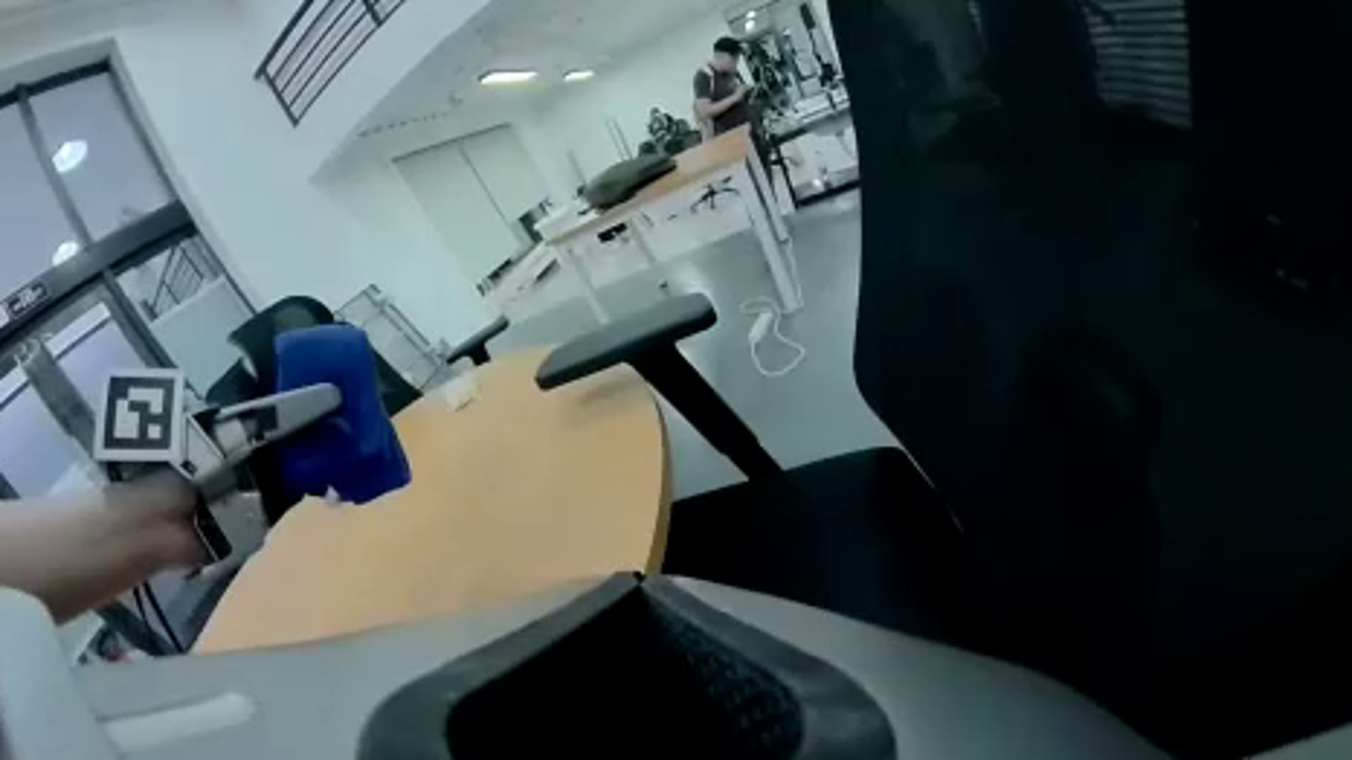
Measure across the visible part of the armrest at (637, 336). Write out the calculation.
Actual span ≈ 23.8 cm
Edges: (539, 379), (712, 305)
Span in the image = √((712 - 539)² + (379 - 305)²) = 188 px
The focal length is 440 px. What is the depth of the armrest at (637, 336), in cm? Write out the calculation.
Distance from the camera = focal length × actual span / span in the image = 440 × 23.8 / 188 = 55.7 cm
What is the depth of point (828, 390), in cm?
146.2
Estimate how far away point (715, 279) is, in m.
2.71
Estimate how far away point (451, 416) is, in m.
0.82
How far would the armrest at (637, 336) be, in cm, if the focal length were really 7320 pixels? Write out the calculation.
Distance from the camera = focal length × actual span / span in the image = 7320 × 23.8 / 188 = 926.7 cm
